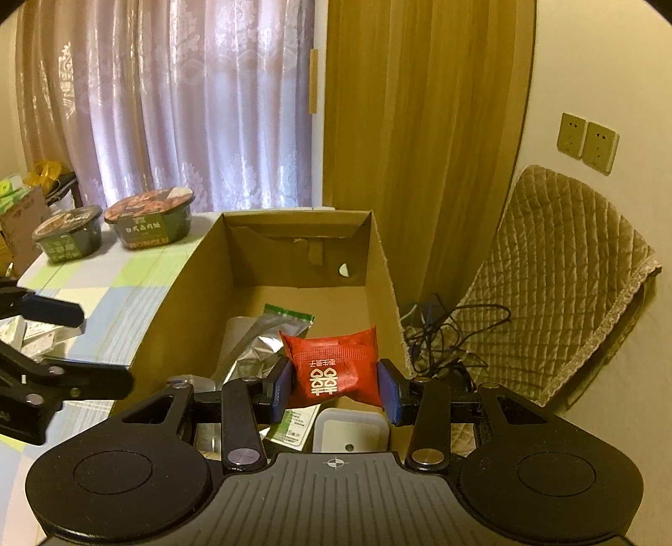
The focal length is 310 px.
Which is closer to where the photo was taken from, the open brown cardboard box at x=293, y=261 or the point at x=76, y=206? Use a full sentence.
=> Of the open brown cardboard box at x=293, y=261 and the point at x=76, y=206, the lower depth value goes to the open brown cardboard box at x=293, y=261.
How far does the point at x=473, y=482 sit from the white square plastic container at x=350, y=428? Use a full sentence.
=> The estimated distance from the point at x=473, y=482 to the white square plastic container at x=350, y=428 is 22.0 centimetres.
For this photo, is the white square plastic container at x=350, y=428 or the point at x=371, y=172 closer to the camera? Use a full sentence.
=> Comparing the white square plastic container at x=350, y=428 with the point at x=371, y=172, the nearer to the camera is the white square plastic container at x=350, y=428.
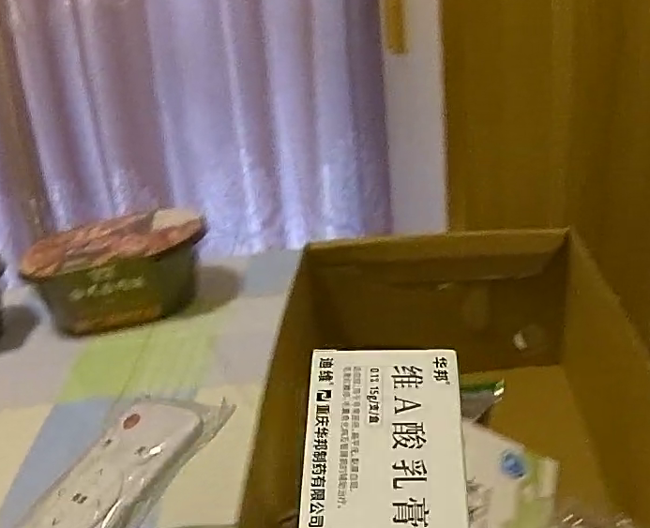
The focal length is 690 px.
Which is closer to where the photo was taken from, the point at x=232, y=498 or the point at x=47, y=248? Use a full sentence.
=> Of the point at x=232, y=498 and the point at x=47, y=248, the lower depth value goes to the point at x=232, y=498.
How far does the point at x=178, y=254 sit from the point at x=274, y=43? Use a full sentence.
=> The estimated distance from the point at x=178, y=254 to the point at x=274, y=43 is 99.8 centimetres.
For this photo, is the curtains at x=86, y=24 or the point at x=80, y=365 closer to the camera? Use a full sentence.
=> Comparing the curtains at x=86, y=24 with the point at x=80, y=365, the nearer to the camera is the point at x=80, y=365.
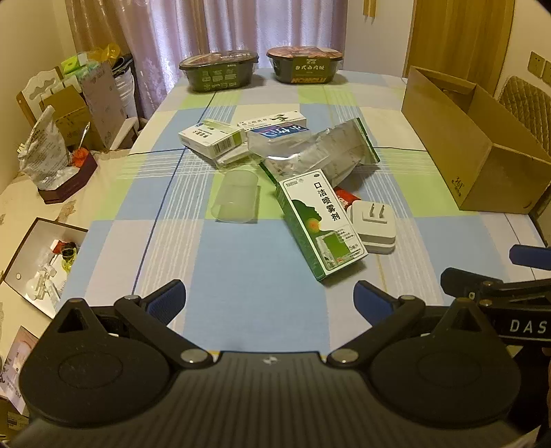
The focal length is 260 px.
Which is closer to where the photo was taken from, the point at x=106, y=184 or the point at x=325, y=246? Use a full sentence.
=> Of the point at x=106, y=184 and the point at x=325, y=246, the lower depth value goes to the point at x=325, y=246.
How far does the point at x=170, y=278 sit from the counter at x=241, y=269? Use a full sentence.
=> The estimated distance from the point at x=170, y=278 to the counter at x=241, y=269 is 8.4 centimetres.
For this photo, is the point at x=241, y=80 or the point at x=170, y=278 closer to the camera? Use a full sentence.
=> Comparing the point at x=241, y=80 with the point at x=170, y=278, the nearer to the camera is the point at x=170, y=278.
